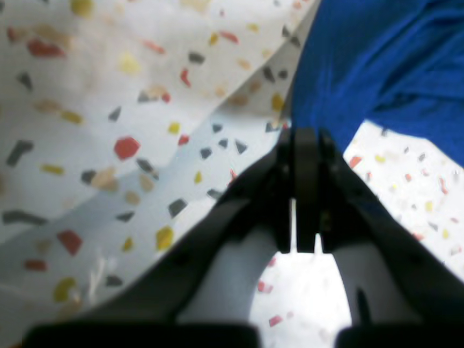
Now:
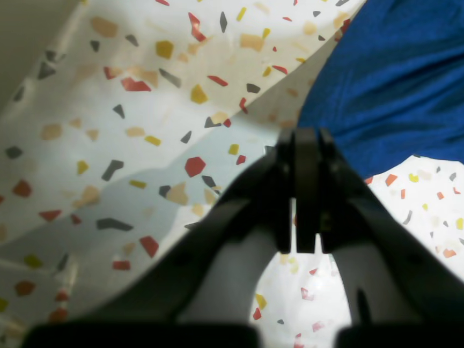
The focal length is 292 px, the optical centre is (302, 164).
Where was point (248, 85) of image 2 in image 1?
[191, 53]
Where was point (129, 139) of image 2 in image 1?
[40, 116]
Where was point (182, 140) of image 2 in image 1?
[109, 117]
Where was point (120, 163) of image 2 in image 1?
[29, 145]
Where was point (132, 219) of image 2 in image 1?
[47, 211]
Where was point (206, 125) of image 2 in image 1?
[140, 99]
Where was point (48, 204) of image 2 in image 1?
out of view
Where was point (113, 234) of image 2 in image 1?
[23, 229]
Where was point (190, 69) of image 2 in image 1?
[117, 32]
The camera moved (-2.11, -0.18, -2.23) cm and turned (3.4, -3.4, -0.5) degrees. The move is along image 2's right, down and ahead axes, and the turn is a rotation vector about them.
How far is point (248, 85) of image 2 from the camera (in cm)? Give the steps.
In image 1: (191, 53)
Lens distortion: small
With the camera's turn undone = (191, 53) rotated by (-3.4, 3.4, 0.5) degrees = (213, 74)
Parallax in x = 213 − 248 = -35 px
Pixels from centre = 213 − 302 = -89 px
Depth = (focal length × move right − pixels from centre × move ahead) ÷ parallax = (292 × (-2.11) − (-89) × (-2.23)) ÷ (-35) = (-616.12 − 198.47) ÷ (-35) = -814.59 ÷ (-35) = 23.3 cm
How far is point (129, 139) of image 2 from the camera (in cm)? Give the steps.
In image 1: (40, 116)
Lens distortion: small
With the camera's turn undone = (40, 116) rotated by (-3.4, 3.4, 0.5) degrees = (72, 133)
Parallax in x = 72 − 129 = -57 px
Pixels from centre = 72 − 302 = -230 px
Depth = (focal length × move right − pixels from centre × move ahead) ÷ parallax = (292 × (-2.11) − (-230) × (-2.23)) ÷ (-57) = (-616.12 − 512.9) ÷ (-57) = -1129.02 ÷ (-57) = 19.8 cm
